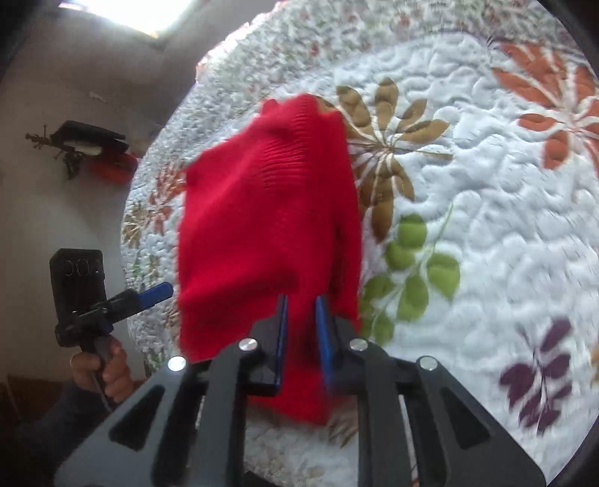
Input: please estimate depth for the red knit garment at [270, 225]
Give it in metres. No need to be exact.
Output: Looks like 0.15 m.
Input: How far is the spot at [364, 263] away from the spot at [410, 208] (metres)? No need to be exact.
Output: Best guess: 0.05 m.
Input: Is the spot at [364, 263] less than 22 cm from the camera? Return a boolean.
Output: true
